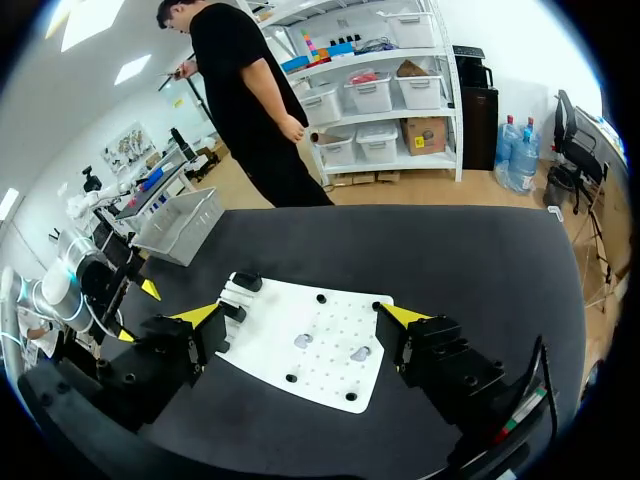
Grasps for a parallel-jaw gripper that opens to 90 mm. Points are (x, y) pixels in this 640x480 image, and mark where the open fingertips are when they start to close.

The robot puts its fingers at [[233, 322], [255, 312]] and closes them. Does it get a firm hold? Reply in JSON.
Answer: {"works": true}

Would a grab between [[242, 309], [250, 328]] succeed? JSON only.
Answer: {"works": true}

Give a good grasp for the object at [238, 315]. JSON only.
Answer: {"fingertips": [[233, 329], [258, 309]]}

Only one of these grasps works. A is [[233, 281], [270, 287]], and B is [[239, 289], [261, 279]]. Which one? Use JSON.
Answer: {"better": "A", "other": "too_narrow"}

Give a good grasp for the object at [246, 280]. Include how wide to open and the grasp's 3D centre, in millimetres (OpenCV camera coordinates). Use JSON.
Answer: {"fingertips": [[238, 293], [264, 273]], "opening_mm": 59, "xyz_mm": [-98, 88, 352]}

